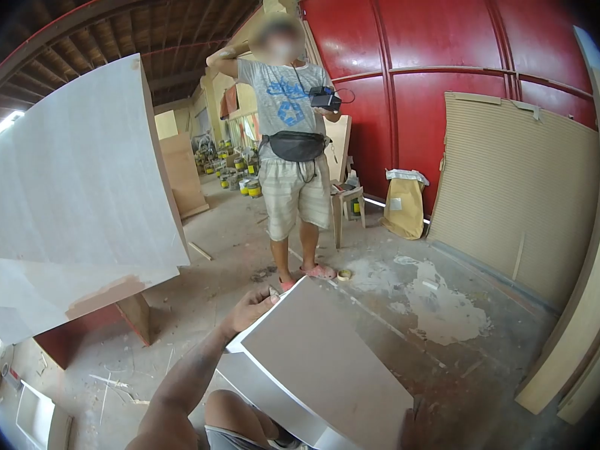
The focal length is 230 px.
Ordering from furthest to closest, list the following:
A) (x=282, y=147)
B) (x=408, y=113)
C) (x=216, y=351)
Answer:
(x=408, y=113), (x=282, y=147), (x=216, y=351)

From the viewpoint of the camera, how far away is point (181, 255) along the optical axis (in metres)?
0.864

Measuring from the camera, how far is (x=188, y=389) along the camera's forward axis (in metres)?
0.304

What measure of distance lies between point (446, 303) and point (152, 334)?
1836mm

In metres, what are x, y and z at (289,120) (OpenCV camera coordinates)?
(-0.045, -0.468, 0.961)

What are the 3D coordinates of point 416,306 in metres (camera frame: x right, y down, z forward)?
(0.669, 0.461, 1.142)

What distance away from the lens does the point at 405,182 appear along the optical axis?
5.812ft

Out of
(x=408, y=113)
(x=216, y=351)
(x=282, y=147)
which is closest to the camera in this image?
(x=216, y=351)

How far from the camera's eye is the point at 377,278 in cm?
141.7

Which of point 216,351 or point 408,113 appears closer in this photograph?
point 216,351

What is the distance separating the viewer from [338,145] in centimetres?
217.5

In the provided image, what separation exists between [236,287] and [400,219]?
1.418m

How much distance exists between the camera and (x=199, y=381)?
13.14 inches

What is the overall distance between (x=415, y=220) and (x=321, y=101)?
4.519 feet

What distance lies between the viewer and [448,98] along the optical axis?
52.28 inches

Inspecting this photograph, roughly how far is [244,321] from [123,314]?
997 mm

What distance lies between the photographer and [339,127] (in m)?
2.108

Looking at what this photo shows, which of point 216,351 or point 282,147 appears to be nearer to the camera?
point 216,351

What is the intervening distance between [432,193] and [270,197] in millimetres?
1530

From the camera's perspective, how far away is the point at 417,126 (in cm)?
174.7

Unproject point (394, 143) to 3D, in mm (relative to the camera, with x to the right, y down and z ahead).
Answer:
(926, -805, 2020)

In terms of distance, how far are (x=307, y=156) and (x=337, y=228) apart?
0.912 metres
